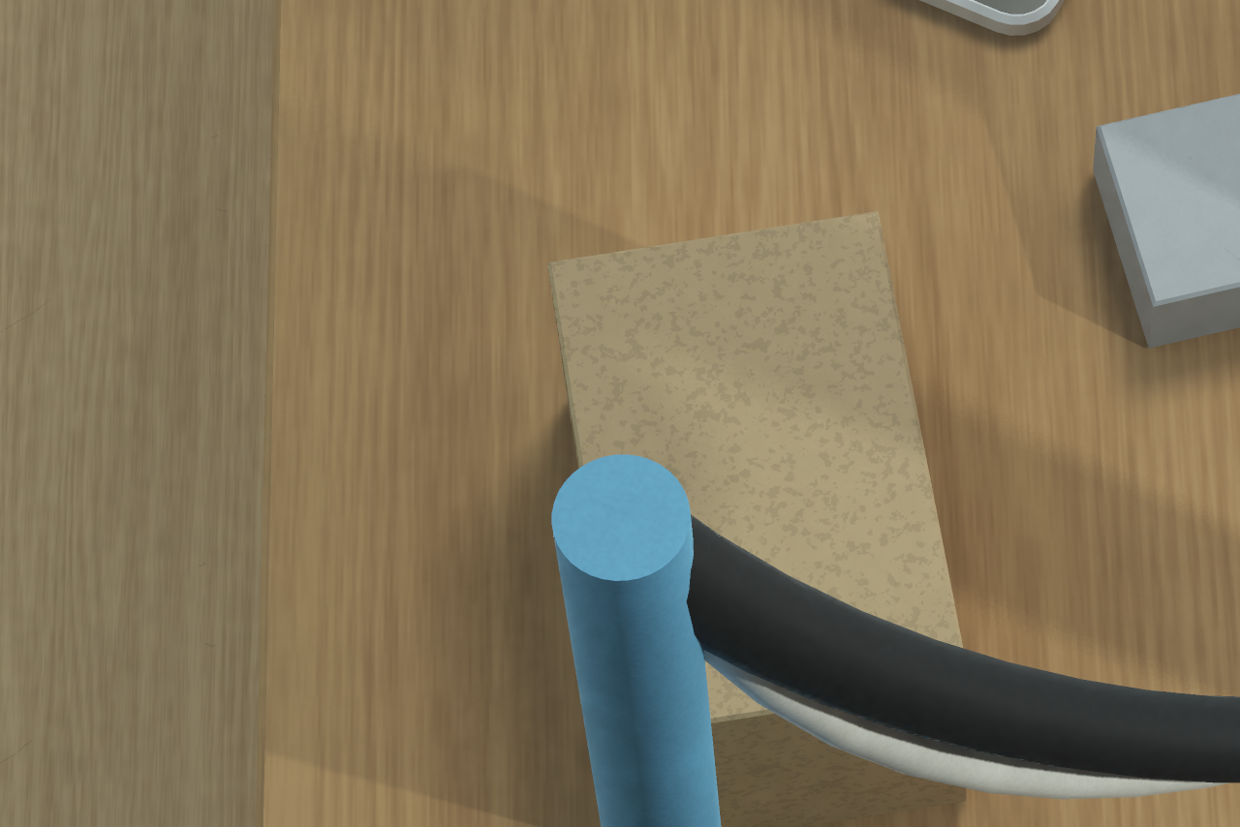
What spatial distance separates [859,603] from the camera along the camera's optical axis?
969mm

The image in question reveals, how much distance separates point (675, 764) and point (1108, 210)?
48.0 cm

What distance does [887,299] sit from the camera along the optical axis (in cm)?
99.9

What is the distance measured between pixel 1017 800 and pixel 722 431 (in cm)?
10.9

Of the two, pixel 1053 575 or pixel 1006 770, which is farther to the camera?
pixel 1053 575

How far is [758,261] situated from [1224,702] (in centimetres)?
29.3

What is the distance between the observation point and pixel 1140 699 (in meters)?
0.705

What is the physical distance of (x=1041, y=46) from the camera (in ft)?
3.620

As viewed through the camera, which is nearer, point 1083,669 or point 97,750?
point 1083,669

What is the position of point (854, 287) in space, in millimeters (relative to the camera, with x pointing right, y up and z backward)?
(50, 27, -1001)

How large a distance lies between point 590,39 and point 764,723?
214 mm

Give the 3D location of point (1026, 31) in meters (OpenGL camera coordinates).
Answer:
(0.095, 0.089, -1.102)

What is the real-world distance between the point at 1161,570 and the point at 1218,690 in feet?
0.102

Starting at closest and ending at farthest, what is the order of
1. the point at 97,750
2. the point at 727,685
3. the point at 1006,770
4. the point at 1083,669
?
the point at 1006,770
the point at 727,685
the point at 1083,669
the point at 97,750

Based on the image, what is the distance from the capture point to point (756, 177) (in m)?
1.092

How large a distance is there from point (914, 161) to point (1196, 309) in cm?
8.0

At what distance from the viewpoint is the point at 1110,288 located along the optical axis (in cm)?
107.5

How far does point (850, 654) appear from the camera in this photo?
0.622 m

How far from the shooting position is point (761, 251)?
3.301 ft

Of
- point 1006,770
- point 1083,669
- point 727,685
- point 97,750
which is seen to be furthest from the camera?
point 97,750

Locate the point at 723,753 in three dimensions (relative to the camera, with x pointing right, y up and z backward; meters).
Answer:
(0.021, -0.071, -0.976)

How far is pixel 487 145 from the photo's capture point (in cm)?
110.0
